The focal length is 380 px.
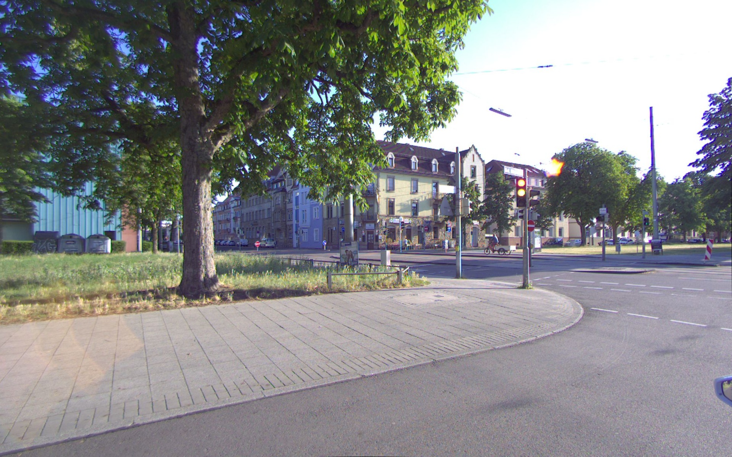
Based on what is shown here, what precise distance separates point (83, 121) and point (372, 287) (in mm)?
9908

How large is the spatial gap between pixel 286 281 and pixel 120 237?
34598mm

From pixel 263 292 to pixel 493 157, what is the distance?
78355 mm

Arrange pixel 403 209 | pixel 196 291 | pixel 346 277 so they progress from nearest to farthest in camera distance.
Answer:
pixel 196 291 → pixel 346 277 → pixel 403 209

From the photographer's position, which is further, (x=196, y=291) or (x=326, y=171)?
(x=326, y=171)

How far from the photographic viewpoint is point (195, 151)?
7.60m

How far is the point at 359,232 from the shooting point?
185 feet

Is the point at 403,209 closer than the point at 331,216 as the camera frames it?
Yes

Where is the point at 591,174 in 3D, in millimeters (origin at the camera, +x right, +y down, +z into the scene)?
(33550, -8214, 56578)

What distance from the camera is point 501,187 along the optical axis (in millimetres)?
49410

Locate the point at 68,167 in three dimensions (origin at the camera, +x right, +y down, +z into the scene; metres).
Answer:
(-8.76, -1.79, 10.93)

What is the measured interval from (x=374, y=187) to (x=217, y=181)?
44.3m

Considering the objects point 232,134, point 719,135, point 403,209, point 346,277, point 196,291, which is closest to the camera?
point 196,291

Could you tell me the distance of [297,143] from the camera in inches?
484

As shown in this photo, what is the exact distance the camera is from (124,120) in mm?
9957

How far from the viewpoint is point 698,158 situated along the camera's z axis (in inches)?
1199

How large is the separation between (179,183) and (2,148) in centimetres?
502

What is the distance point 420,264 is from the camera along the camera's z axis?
64.9 feet

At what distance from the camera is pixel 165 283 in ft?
26.5

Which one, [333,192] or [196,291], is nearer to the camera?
[196,291]

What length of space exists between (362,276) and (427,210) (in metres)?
51.4

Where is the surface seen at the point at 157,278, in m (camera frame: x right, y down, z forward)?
(-5.30, 1.15, 9.42)

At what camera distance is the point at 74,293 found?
7335 mm
